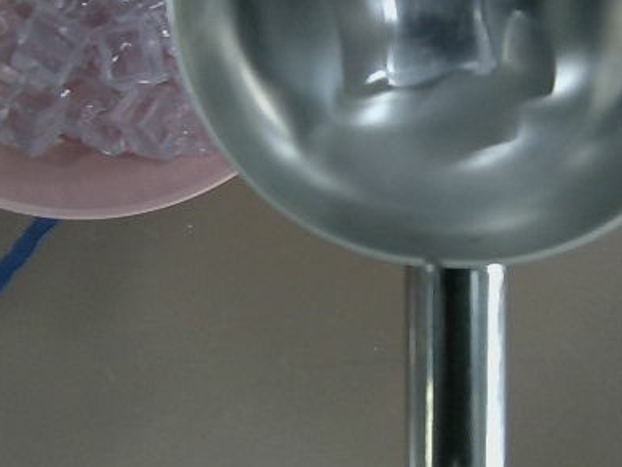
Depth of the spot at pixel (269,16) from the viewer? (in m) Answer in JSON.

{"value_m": 0.141}

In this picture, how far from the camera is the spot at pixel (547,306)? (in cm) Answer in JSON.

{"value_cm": 35.7}

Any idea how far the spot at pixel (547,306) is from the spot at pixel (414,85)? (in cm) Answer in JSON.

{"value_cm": 24.6}

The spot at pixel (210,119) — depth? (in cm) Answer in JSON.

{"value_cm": 13.3}

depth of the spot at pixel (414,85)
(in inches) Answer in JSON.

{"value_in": 5.5}

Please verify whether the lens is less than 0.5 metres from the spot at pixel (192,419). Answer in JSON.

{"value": true}

